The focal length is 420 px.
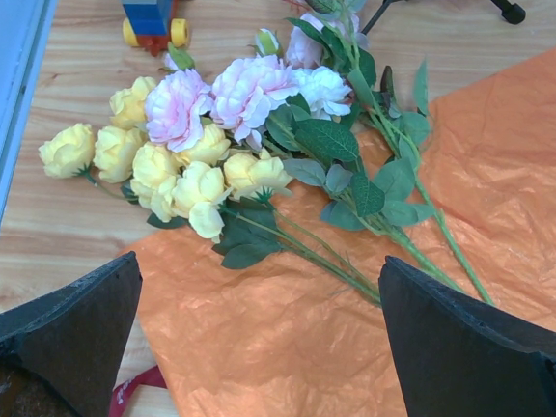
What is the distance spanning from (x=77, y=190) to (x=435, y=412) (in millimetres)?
363

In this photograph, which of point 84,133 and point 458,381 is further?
point 84,133

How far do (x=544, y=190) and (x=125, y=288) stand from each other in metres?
0.375

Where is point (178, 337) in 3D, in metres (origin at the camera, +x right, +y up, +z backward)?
(-0.082, -0.105, -0.334)

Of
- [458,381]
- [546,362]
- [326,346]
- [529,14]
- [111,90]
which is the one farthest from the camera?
[529,14]

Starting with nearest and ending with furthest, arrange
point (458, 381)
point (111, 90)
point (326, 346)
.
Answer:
point (458, 381) → point (326, 346) → point (111, 90)

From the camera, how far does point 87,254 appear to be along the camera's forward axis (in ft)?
1.183

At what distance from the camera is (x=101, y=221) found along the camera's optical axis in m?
0.371

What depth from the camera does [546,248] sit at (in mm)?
358

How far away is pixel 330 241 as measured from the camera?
1.189 ft

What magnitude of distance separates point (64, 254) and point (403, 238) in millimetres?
291

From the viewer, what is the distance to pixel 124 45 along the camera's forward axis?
1.418 feet

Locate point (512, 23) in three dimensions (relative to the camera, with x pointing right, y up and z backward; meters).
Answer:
(0.244, 0.193, -0.443)

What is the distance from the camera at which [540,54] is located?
431mm

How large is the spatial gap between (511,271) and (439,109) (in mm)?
164

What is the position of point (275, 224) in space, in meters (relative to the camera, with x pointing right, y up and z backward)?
(-0.002, -0.013, -0.334)

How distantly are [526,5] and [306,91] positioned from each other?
28.9cm

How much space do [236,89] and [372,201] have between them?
0.127 meters

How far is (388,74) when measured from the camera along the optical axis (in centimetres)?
37.9

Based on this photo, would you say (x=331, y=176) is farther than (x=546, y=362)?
Yes

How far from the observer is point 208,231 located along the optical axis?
1.037 ft

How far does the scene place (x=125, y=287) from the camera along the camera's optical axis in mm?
130

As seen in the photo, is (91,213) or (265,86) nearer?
(265,86)
